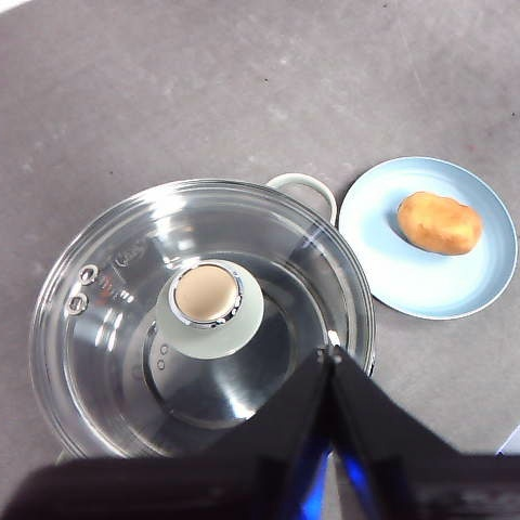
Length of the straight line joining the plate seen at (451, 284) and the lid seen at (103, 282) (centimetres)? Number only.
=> 34.6
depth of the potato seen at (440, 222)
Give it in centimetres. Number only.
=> 51.2
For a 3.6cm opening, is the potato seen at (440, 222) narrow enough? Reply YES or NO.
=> NO
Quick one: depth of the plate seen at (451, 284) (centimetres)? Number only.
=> 53.9
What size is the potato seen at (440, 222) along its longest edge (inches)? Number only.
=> 3.6
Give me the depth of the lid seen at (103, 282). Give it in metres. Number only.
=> 0.380
